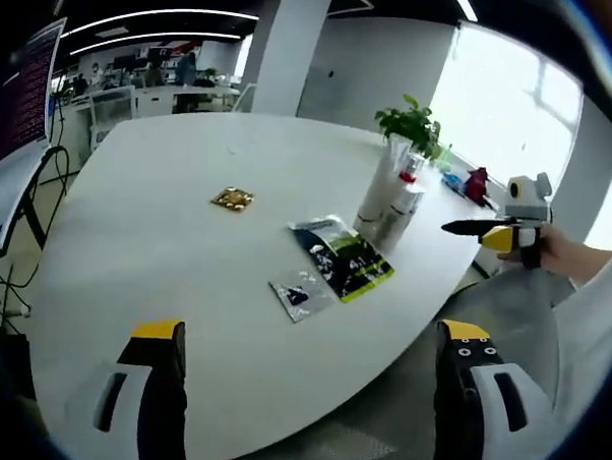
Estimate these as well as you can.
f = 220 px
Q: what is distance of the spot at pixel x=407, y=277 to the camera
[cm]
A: Roughly 32.8 cm
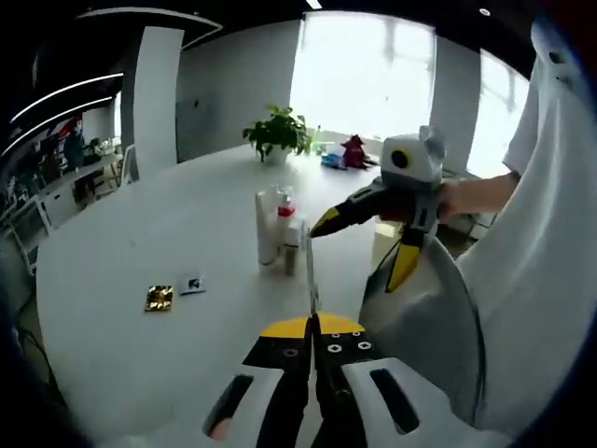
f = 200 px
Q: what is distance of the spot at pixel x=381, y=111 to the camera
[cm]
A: Roughly 200.3 cm
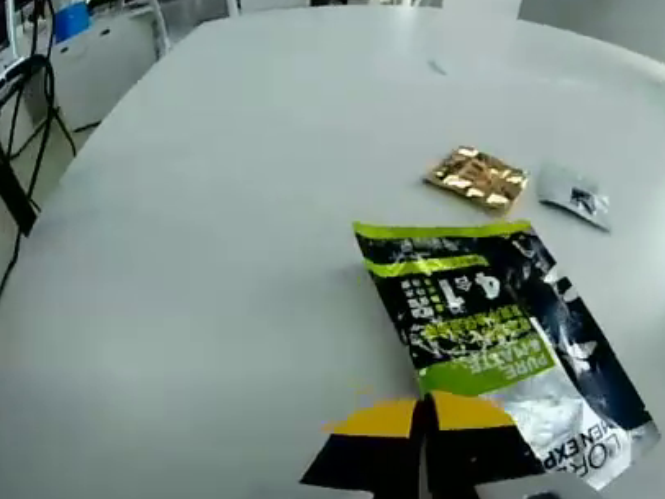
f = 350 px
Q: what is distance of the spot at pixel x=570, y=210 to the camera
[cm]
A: Roughly 20.3 cm
